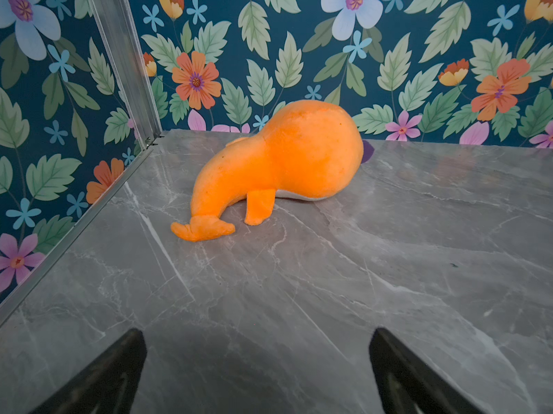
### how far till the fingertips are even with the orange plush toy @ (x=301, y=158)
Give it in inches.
6.6 in in the pointing direction.

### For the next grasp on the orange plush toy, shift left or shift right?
Looks like right.

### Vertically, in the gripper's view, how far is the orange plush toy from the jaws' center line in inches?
Estimate: 0.9 in up.

